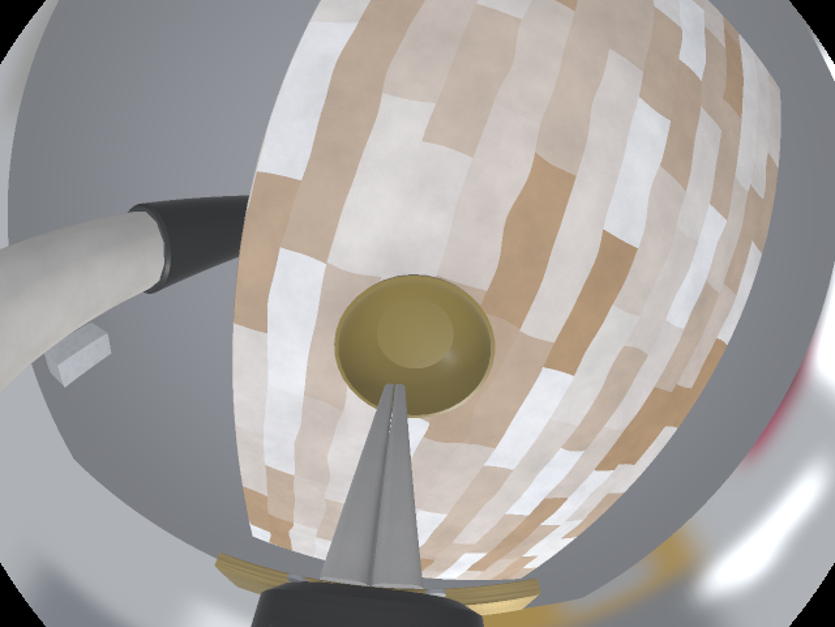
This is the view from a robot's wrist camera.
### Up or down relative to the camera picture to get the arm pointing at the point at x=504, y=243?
up

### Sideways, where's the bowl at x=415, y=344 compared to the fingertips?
right by 0.5 inches

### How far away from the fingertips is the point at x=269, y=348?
5.8 inches

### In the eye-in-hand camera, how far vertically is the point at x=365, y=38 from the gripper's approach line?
up by 9.5 inches

